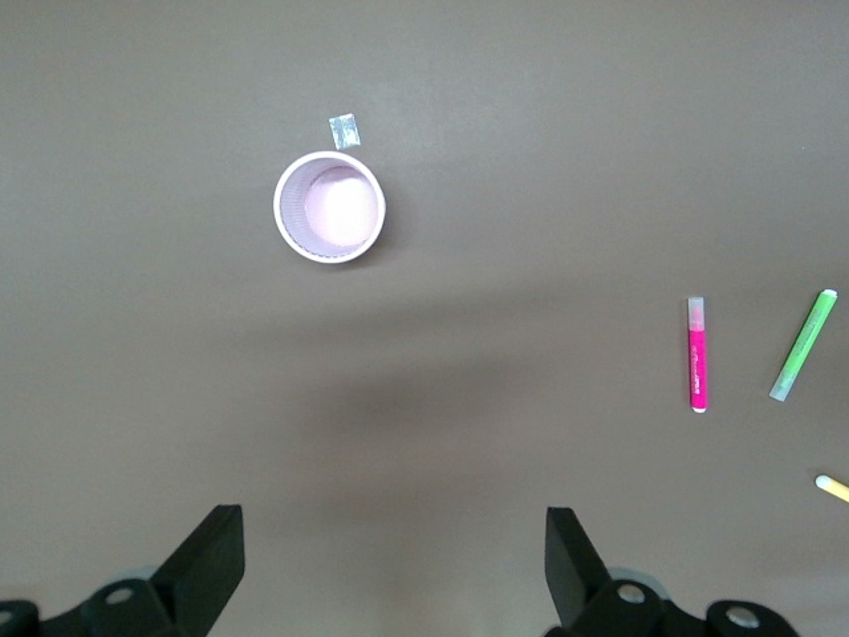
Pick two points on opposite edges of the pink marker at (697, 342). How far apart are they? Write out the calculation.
Physical span ≈ 13.2 cm
Edges: (696, 297), (699, 411)
Span in pixels = √((699 - 696)² + (411 - 297)²) = 114 px
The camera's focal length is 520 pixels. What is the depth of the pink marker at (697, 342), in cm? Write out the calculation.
Distance from the camera = focal length · physical span / span in pixels = 520 · 13.2 / 114 = 60.2 cm
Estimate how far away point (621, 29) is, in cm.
47.7
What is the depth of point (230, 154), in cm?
49.0
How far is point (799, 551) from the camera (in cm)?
64.1
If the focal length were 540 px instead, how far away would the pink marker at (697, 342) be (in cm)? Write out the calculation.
Distance from the camera = focal length · physical span / span in pixels = 540 · 13.2 / 114 = 62.5 cm
